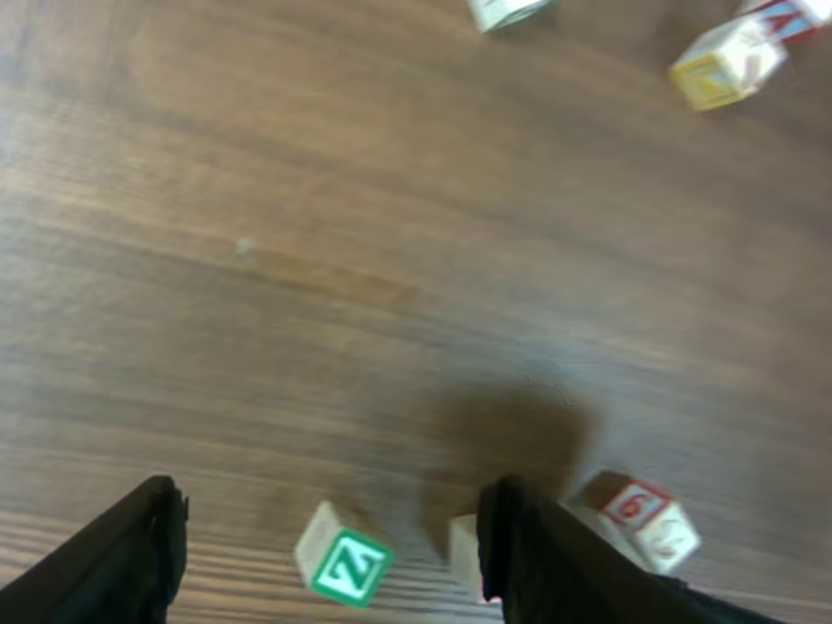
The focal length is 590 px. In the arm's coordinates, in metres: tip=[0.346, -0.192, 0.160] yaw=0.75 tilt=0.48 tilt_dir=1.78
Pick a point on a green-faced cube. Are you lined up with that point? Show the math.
Green-faced cube: at (345, 560)
Where the gripper would land: (237, 359)
Error right in the image ~ 0.027 m
Error up in the image ~ -0.054 m
Image right, in the arm's axes = (cos(yaw), sin(yaw)) = (cos(0.75), sin(0.75)) = (0.732, 0.682)
Image up, in the arm's axes = (-sin(yaw), cos(yaw)) = (-0.682, 0.732)
Move = error right * image right + error up * image up = 0.027 * (0.732, 0.682) + (-0.054) * (-0.682, 0.732) = (0.057, -0.021) m
Target = tip + move = (0.346, -0.192) + (0.057, -0.021) = (0.403, -0.213) m
Distance to move = sqrt(0.057**2 + (-0.021)**2) = 0.061 m
Lined up (within 0.02 m)? 0.061 >= 0.02, so no
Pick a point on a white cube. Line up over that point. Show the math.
White cube: at (789, 6)
Where the gripper would land: (237, 359)
Error right in the image ~ 0.277 m
Error up in the image ~ 0.178 m
Image right, in the arm's axes = (cos(yaw), sin(yaw)) = (cos(0.75), sin(0.75)) = (0.732, 0.682)
Image up, in the arm's axes = (-sin(yaw), cos(yaw)) = (-0.682, 0.732)
Move = error right * image right + error up * image up = 0.277 * (0.732, 0.682) + 0.178 * (-0.682, 0.732) = (0.081, 0.319) m
Target = tip + move = (0.346, -0.192) + (0.081, 0.319) = (0.427, 0.127) m
Distance to move = sqrt(0.081**2 + 0.319**2) = 0.329 m
Lined up before moving (within 0.02 m)? 0.329 >= 0.02, so no
